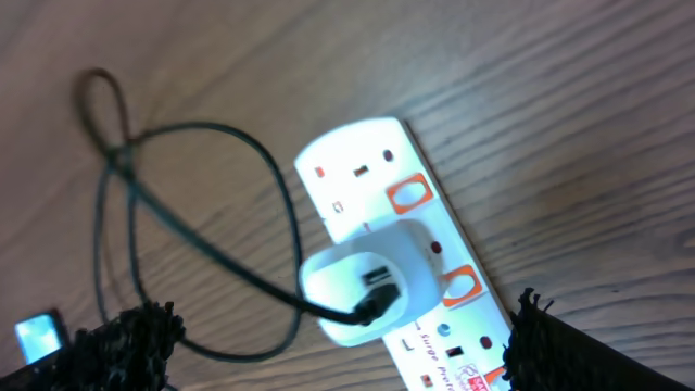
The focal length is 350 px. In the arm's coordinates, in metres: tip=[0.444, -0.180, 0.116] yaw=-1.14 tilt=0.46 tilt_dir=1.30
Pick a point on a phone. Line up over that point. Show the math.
Phone: pixel (41, 335)
Going straight down, the gripper lands at: (399, 252)
Gap right in the picture: about -0.390 m
Gap up in the picture: about -0.152 m
Picture right, in the arm's axes = (cos(yaw), sin(yaw)) = (cos(-1.14), sin(-1.14)) = (0.418, -0.909)
Picture up, in the arm's axes = (-sin(yaw), cos(yaw)) = (0.909, 0.418)
Move = gap right * picture right + gap up * picture up = -0.390 * (0.418, -0.909) + (-0.152) * (0.909, 0.418) = (-0.301, 0.291) m
Goal = tip + move = (0.444, -0.180) + (-0.301, 0.291) = (0.143, 0.111) m
Distance to move = sqrt((-0.301)^2 + 0.291^2) = 0.419 m
Lined up before the move (within 0.02 m)? 0.419 >= 0.02, so no
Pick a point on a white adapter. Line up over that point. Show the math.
White adapter: pixel (384, 259)
Going straight down, the gripper lands at: (399, 252)
Gap right in the picture: about -0.006 m
Gap up in the picture: about -0.003 m
Picture right, in the arm's axes = (cos(yaw), sin(yaw)) = (cos(-1.14), sin(-1.14)) = (0.418, -0.909)
Picture up, in the arm's axes = (-sin(yaw), cos(yaw)) = (0.909, 0.418)
Move = gap right * picture right + gap up * picture up = -0.006 * (0.418, -0.909) + (-0.003) * (0.909, 0.418) = (-0.005, 0.004) m
Goal = tip + move = (0.444, -0.180) + (-0.005, 0.004) = (0.439, -0.176) m
Distance to move = sqrt((-0.005)^2 + 0.004^2) = 0.006 m
Lined up before the move (within 0.02 m)? 0.006 < 0.02, so yes
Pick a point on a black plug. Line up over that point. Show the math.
Black plug: pixel (373, 305)
Going straight down, the gripper lands at: (399, 252)
Gap right in the picture: about -0.006 m
Gap up in the picture: about -0.017 m
Picture right, in the arm's axes = (cos(yaw), sin(yaw)) = (cos(-1.14), sin(-1.14)) = (0.418, -0.909)
Picture up, in the arm's axes = (-sin(yaw), cos(yaw)) = (0.909, 0.418)
Move = gap right * picture right + gap up * picture up = -0.006 * (0.418, -0.909) + (-0.017) * (0.909, 0.418) = (-0.018, -0.002) m
Goal = tip + move = (0.444, -0.180) + (-0.018, -0.002) = (0.426, -0.182) m
Distance to move = sqrt((-0.018)^2 + (-0.002)^2) = 0.018 m
Lined up before the move (within 0.02 m)? 0.018 < 0.02, so yes
